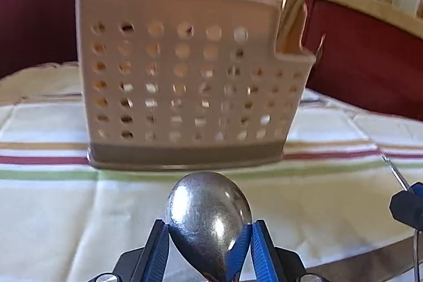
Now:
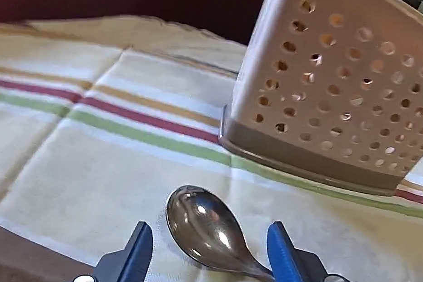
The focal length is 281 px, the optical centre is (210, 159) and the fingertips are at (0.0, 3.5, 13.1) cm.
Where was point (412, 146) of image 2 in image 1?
[271, 107]
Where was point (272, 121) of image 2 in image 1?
[118, 132]
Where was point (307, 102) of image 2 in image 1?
[136, 106]
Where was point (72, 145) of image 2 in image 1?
out of view
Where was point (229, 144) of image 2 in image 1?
[94, 162]
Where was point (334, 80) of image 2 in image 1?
[148, 78]
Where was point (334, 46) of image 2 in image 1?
[133, 50]
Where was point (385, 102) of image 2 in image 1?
[210, 78]
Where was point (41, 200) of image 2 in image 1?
out of view
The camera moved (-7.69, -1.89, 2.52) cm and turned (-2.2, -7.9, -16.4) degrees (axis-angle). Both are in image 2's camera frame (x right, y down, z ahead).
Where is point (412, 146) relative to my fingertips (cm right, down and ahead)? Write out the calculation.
In image 1: (271, 107)
Lens distortion: too large to triangulate
Depth by eye ≈ 19.0 cm
Right of the camera ≈ 16.8 cm
Down from the camera ≈ -1.1 cm
From the fingertips = (right, down, depth) − fingertips = (16.8, -1.1, 19.0) − (0.0, 3.5, 13.1) = (16.8, -4.6, 5.9) cm
Is that point where the fingertips would close? no
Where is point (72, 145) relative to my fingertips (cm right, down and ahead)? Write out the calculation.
In image 1: out of view, so can't triangulate
Depth by eye ≈ 17.3 cm
Right of the camera ≈ -9.4 cm
Down from the camera ≈ -0.9 cm
From the fingertips = (right, down, depth) − fingertips = (-9.4, -0.9, 17.3) − (0.0, 3.5, 13.1) = (-9.4, -4.4, 4.2) cm
Is that point where the fingertips would close? no
